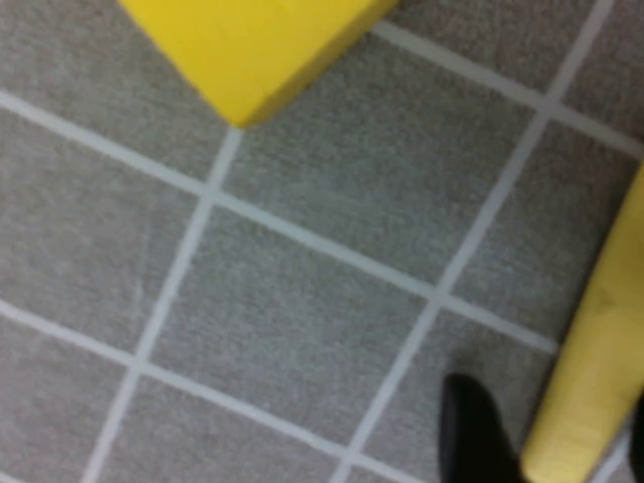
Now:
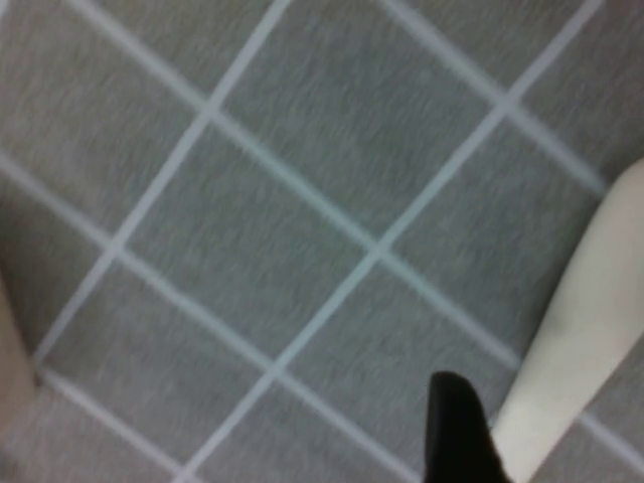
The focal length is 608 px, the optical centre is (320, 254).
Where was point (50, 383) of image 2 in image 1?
out of view
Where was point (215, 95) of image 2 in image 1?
[362, 435]
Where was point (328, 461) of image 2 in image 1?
out of view
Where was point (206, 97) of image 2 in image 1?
[353, 439]
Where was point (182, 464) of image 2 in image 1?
out of view
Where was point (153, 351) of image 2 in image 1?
out of view
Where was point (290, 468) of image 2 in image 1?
out of view
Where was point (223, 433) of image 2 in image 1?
out of view
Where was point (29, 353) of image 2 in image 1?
out of view
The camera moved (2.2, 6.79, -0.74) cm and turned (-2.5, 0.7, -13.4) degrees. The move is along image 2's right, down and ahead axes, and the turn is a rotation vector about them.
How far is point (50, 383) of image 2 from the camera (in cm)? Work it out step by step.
Same point in image 1: out of view, so can't triangulate
Depth ≈ 15.8 cm
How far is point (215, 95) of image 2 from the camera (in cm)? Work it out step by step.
Same point in image 1: (362, 435)
Lens distortion: small
Corrected for the turn = (362, 435) rotated by (2.5, -0.7, 13.4) degrees = (315, 411)
Shift in y = 411 − 95 = 316 px
Pixels from centre = 411 − 254 = 157 px
Depth = (focal length × move down − pixels from centre × move ahead) ÷ shift = (608 × 6.79 − 157 × (-0.74)) ÷ 316 = (4128.32 − (-116.18)) ÷ 316 = 4244.5 ÷ 316 = 13.4 cm
